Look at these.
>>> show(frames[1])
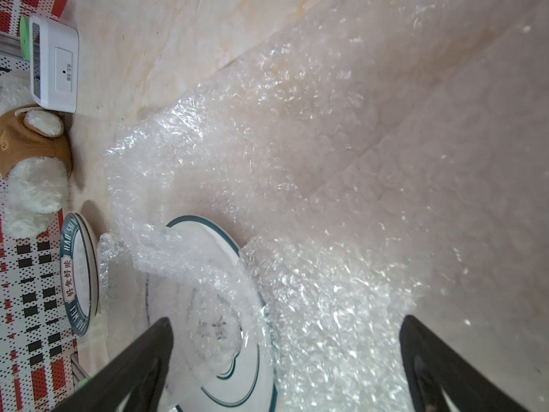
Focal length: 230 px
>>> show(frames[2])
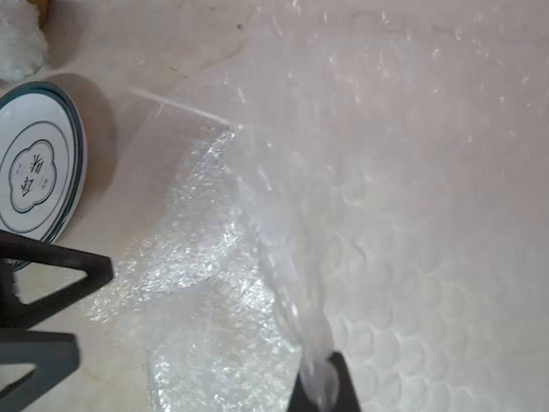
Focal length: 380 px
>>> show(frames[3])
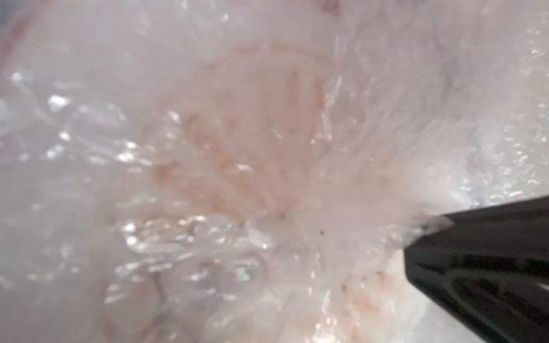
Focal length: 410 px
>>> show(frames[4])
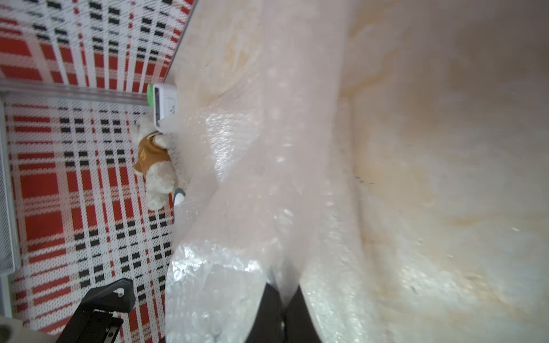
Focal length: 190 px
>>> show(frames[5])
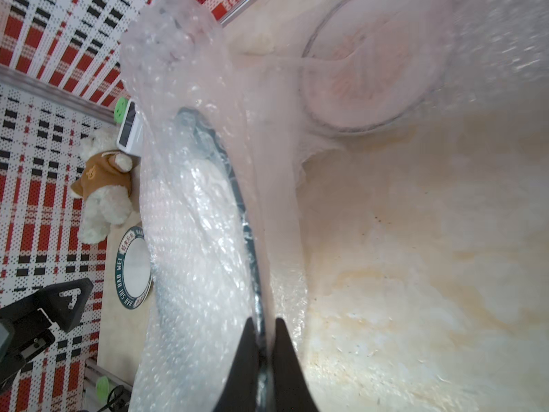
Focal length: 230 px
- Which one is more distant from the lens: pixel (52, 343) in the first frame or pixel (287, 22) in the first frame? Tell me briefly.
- I think pixel (52, 343) in the first frame.
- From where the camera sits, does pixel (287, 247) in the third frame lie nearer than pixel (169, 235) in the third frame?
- no
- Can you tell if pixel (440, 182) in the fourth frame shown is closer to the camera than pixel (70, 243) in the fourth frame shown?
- yes
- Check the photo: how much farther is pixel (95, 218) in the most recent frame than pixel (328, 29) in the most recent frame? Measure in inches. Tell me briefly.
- Looks like 8.0 inches.
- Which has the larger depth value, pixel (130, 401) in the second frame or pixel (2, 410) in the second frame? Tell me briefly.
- The farther one is pixel (130, 401) in the second frame.
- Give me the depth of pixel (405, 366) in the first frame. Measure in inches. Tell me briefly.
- Somewhere near 3.8 inches.
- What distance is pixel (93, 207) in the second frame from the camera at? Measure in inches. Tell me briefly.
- The depth is 17.1 inches.
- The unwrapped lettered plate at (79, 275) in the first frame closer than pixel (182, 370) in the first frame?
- no
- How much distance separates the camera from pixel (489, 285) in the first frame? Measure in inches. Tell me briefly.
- Maybe 3.9 inches.
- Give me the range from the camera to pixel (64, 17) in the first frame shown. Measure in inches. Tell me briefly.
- I'd say 18.5 inches.
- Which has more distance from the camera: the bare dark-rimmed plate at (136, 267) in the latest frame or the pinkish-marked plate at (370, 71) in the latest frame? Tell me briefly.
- the bare dark-rimmed plate
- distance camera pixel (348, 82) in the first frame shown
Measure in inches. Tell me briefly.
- Approximately 5.0 inches.
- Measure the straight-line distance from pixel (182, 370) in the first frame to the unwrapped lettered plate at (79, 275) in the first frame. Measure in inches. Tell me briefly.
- Looks like 14.2 inches.
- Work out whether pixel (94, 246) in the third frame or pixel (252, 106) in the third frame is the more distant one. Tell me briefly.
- Pixel (252, 106) in the third frame, by depth.
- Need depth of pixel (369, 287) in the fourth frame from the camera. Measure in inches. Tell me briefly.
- I'd say 7.6 inches.
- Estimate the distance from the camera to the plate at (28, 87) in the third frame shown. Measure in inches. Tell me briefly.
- That's 3.2 inches.
